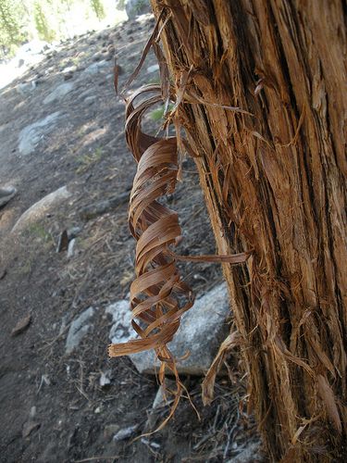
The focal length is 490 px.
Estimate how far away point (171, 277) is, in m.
1.028
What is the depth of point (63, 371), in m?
2.293
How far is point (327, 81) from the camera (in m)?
0.828
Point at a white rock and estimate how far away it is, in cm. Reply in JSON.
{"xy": [188, 335], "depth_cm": 189.6}
